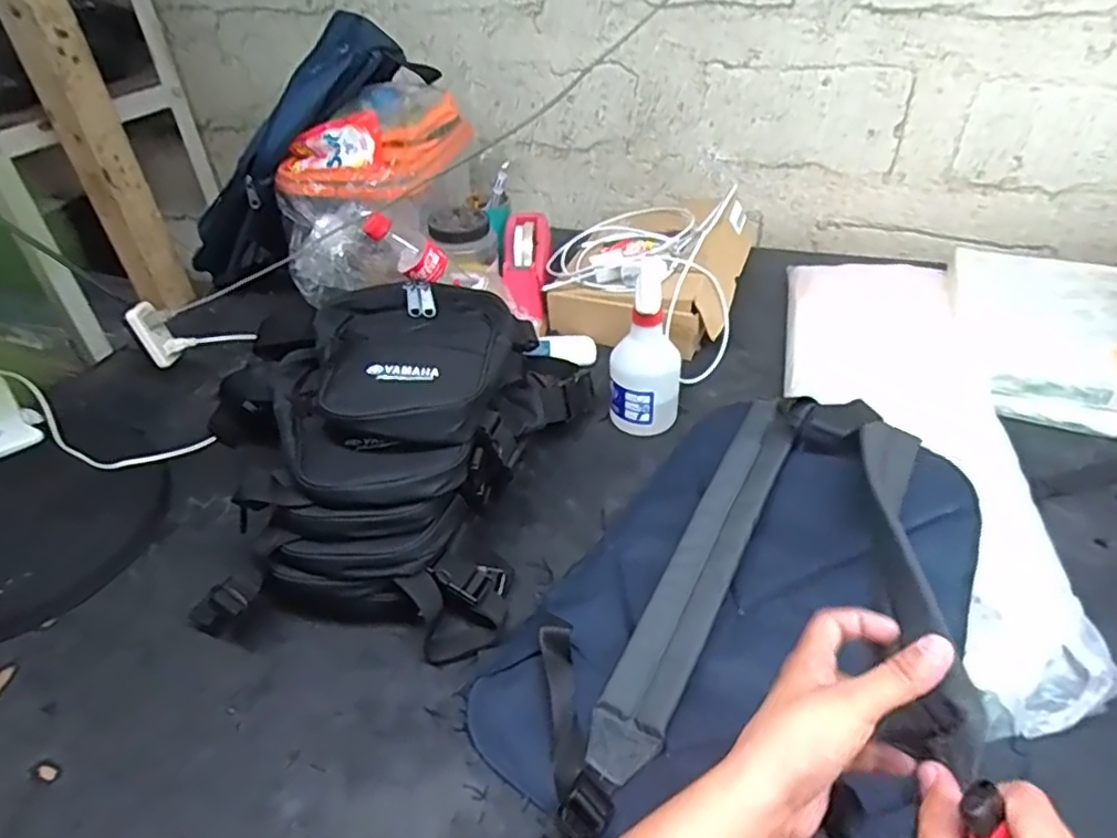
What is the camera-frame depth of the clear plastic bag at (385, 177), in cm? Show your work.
Edges: (377, 83), (376, 285)
Actual size across the view ≈ 28.6 cm
Size in the image = √((377 − 376)² + (285 − 83)²) = 202 px
Focal length ≈ 670 px
Depth = focal length × actual size / size in the image = 670 × 28.6 / 202 = 94.9 cm
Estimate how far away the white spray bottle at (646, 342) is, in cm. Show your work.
Edges: (645, 257), (645, 436)
Actual size across the view ≈ 19.7 cm
Size in the image = 436 − 257 = 179 px
Depth = focal length × actual size / size in the image = 670 × 19.7 / 179 = 73.7 cm
